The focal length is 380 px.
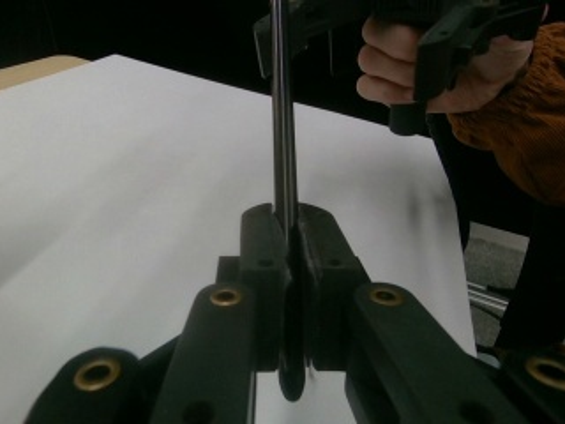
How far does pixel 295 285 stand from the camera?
8.5cm

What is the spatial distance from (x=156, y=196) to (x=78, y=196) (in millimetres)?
58

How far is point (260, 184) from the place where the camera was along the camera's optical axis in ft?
1.134

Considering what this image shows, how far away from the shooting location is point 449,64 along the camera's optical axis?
0.482 ft

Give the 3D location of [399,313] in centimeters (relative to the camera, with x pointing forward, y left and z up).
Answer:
(6.6, -1.9, -1.7)

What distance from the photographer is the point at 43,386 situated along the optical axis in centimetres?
16.5

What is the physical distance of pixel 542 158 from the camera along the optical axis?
31.4cm

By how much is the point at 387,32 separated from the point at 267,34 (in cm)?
8.7

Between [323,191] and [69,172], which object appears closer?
[69,172]

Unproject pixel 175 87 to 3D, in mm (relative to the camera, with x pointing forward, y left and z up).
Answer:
(500, 144, 167)

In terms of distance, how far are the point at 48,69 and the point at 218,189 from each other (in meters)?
0.378

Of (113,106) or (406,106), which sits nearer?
(406,106)

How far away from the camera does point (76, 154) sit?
0.323 meters

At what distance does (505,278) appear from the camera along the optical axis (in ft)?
4.669

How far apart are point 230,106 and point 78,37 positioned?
40.17 inches

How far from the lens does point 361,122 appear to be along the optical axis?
522 millimetres

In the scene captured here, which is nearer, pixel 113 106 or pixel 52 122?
pixel 52 122
